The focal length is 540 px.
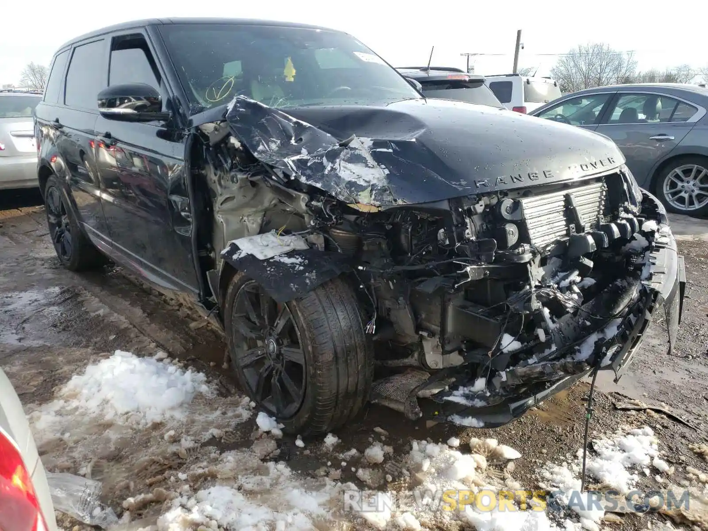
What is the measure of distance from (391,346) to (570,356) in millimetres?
845

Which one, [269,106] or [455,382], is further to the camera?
[269,106]

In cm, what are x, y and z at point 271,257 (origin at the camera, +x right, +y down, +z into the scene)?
(-37, -3, 245)

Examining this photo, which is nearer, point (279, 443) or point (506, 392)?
point (506, 392)

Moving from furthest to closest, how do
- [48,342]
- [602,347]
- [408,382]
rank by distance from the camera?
1. [48,342]
2. [408,382]
3. [602,347]

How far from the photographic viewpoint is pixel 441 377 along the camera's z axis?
7.64 feet

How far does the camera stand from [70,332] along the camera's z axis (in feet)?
13.1

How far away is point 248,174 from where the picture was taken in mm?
2592

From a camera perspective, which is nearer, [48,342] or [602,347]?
[602,347]

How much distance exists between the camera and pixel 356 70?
11.9ft

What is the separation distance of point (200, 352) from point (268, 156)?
5.66 ft

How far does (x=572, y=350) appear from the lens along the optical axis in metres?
2.13

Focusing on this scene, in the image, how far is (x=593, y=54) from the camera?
52.8 m

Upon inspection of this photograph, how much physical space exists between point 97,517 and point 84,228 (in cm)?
299

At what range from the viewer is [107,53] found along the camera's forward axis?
12.5ft

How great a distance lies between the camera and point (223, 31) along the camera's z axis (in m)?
3.31

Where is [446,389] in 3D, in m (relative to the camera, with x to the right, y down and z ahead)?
(0.38, 0.52, 2.26)

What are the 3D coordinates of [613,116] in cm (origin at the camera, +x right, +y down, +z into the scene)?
(342, -196, 712)

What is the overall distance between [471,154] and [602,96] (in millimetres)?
6011

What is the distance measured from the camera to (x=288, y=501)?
2.23 metres

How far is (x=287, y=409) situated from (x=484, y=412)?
97cm

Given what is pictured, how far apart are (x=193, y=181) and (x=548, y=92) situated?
39.2 feet

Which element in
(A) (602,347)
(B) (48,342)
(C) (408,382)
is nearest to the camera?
(A) (602,347)
